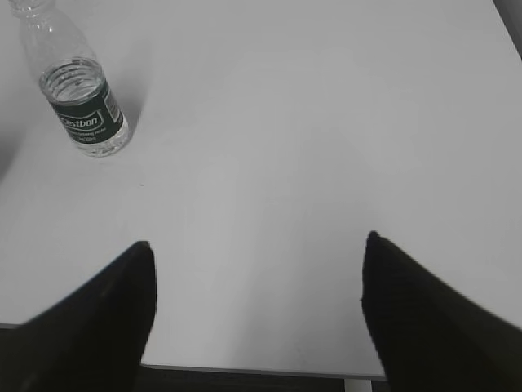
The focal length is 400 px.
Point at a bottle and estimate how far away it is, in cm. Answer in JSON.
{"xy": [82, 101], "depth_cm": 36.0}
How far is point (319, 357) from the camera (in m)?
0.308
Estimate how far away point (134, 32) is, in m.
0.552
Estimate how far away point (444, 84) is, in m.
0.472
